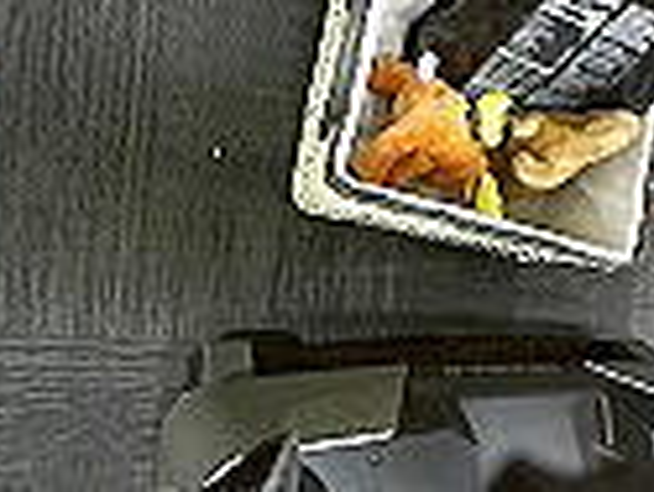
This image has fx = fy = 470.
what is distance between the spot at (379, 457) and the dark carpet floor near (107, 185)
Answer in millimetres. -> about 412 mm
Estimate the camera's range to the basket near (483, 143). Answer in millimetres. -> about 573 mm
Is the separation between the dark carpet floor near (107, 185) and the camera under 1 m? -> yes
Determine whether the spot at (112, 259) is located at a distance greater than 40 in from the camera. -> no
